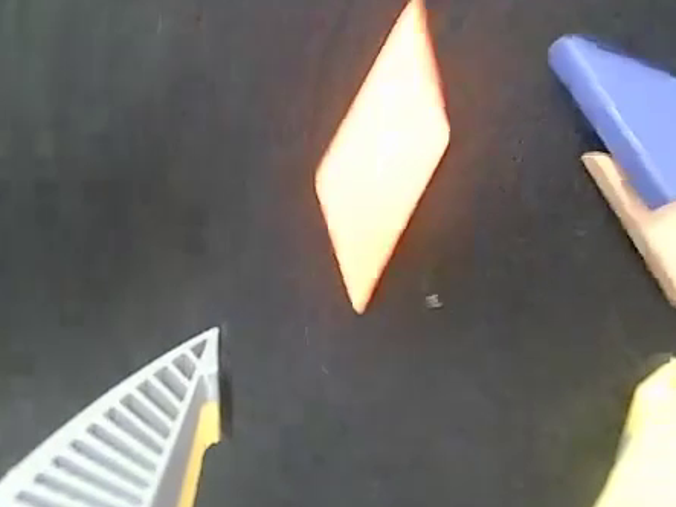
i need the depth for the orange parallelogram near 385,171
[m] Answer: Close to 0.180 m.
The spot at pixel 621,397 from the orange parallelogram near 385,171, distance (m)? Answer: I get 0.089 m.
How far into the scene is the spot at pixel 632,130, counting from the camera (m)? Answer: It's roughly 0.178 m from the lens.
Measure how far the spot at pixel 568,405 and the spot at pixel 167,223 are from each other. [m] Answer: Looks like 0.118 m.
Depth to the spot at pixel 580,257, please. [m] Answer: Looks like 0.190 m.
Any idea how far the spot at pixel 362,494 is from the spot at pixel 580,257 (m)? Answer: Straight line: 0.087 m.
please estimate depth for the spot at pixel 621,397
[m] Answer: Looks like 0.197 m.
